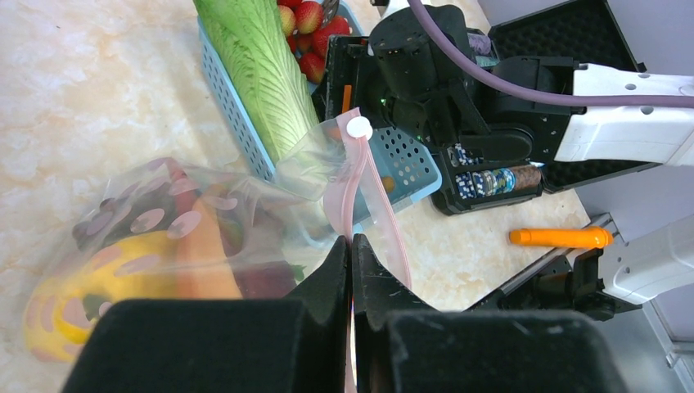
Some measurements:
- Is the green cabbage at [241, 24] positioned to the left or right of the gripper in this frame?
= left
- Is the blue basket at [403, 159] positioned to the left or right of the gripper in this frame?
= right
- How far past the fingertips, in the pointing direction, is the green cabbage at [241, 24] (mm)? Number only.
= 274
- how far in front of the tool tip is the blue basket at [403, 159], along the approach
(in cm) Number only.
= 27.2
